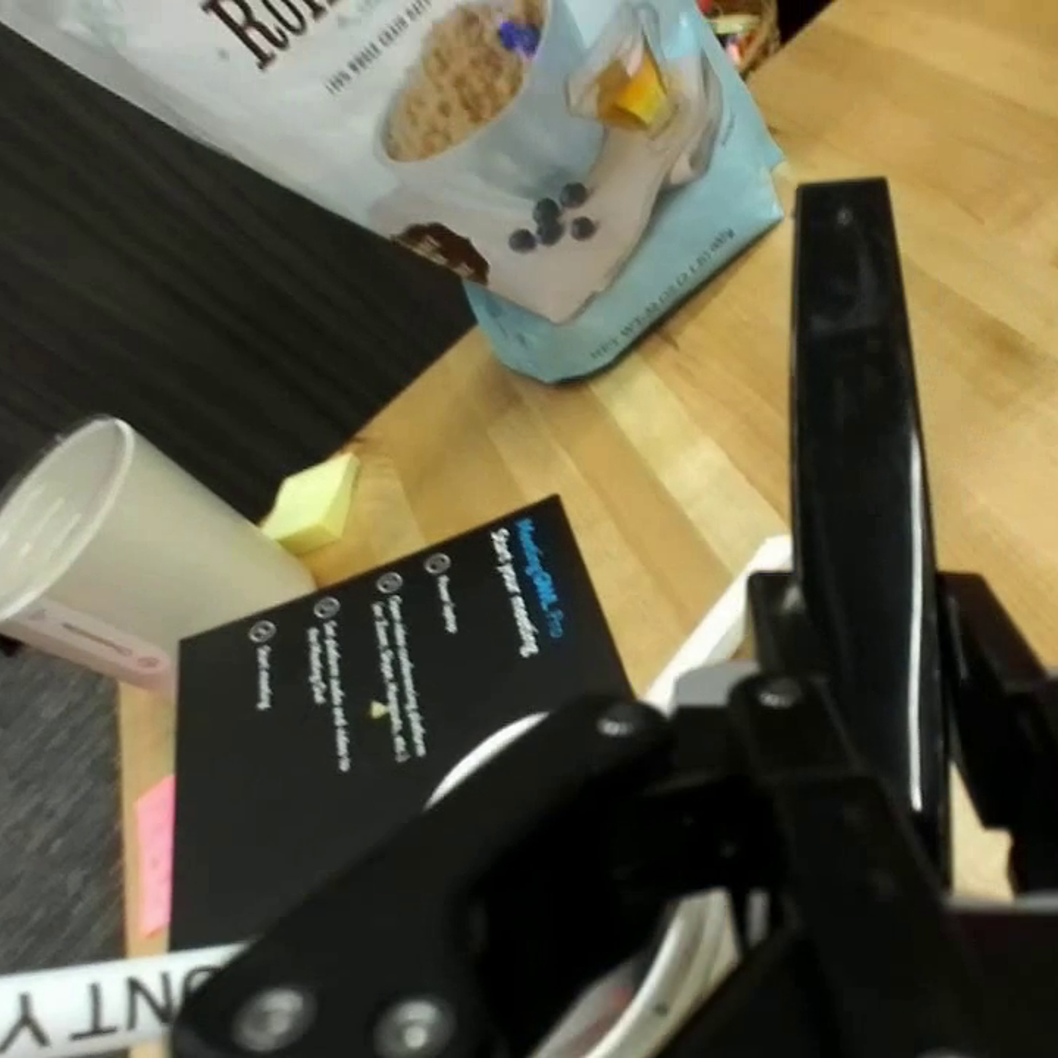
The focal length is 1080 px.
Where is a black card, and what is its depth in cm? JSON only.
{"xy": [348, 688], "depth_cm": 41.7}
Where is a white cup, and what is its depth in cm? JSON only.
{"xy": [121, 563], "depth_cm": 43.4}
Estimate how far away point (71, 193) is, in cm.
67.2
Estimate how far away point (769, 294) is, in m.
0.463
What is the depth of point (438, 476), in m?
0.526
